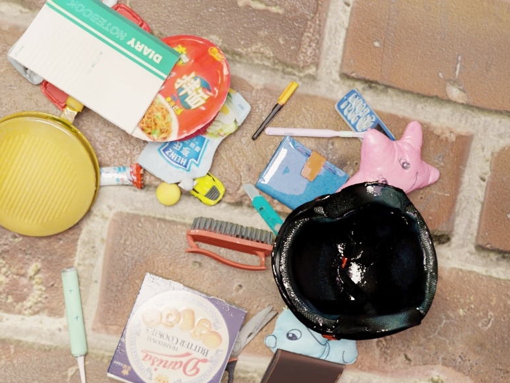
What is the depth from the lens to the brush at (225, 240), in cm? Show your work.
Edges: (186, 233), (271, 252)
Physical size across the view ≈ 14.6 cm
Size in the image = √((271 − 186)² + (252 − 233)²) = 87 px
Focal length ≈ 610 px
Distance = focal length × physical size ÷ size in the image = 610 × 14.6 ÷ 87 = 102.4 cm
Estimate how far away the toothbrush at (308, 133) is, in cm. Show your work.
Edges: (264, 131), (364, 134)
Physical size across the view ≈ 17.1 cm
Size in the image = √((364 − 264)² + (134 − 131)²) = 100 px
Distance = focal length × physical size ÷ size in the image = 610 × 17.1 ÷ 100 = 104.3 cm
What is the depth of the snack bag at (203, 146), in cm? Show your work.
Edges: (158, 178), (242, 96)
Physical size across the view ≈ 19.4 cm
Size in the image = √((242 − 158)² + (178 − 96)²) = 117 px
Distance = focal length × physical size ÷ size in the image = 610 × 19.4 ÷ 117 = 101.1 cm
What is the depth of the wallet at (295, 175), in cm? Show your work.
Edges: (275, 150), (338, 190)
Physical size across the view ≈ 12.8 cm
Size in the image = √((338 − 275)² + (190 − 150)²) = 75 px
Distance = focal length × physical size ÷ size in the image = 610 × 12.8 ÷ 75 = 104.1 cm
